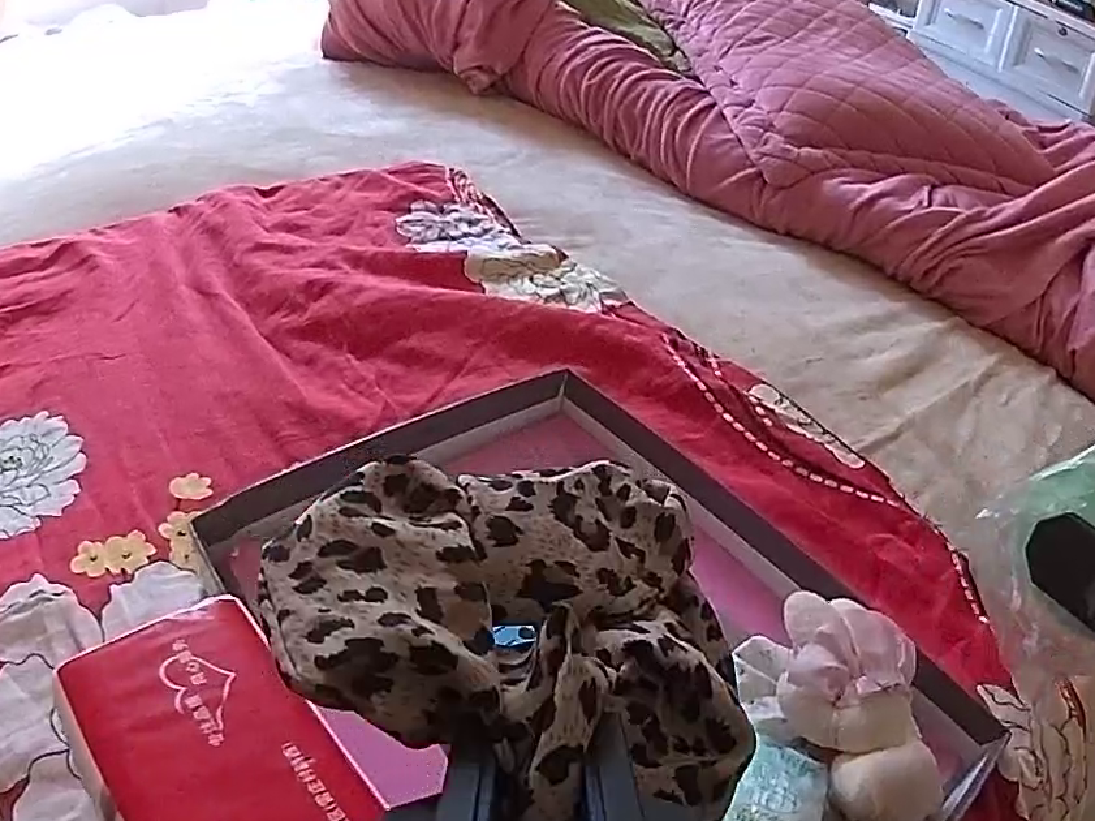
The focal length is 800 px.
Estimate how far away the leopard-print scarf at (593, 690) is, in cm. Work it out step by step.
Actual size ≈ 8.7 cm
Edges: (360, 470), (723, 813)
Size in pixels = √((723 − 360)² + (813 − 470)²) = 499 px
Distance from the camera = focal length × actual size / size in pixels = 800 × 8.7 / 499 = 13.9 cm
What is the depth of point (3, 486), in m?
0.370
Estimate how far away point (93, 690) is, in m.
0.206
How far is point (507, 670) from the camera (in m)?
0.117
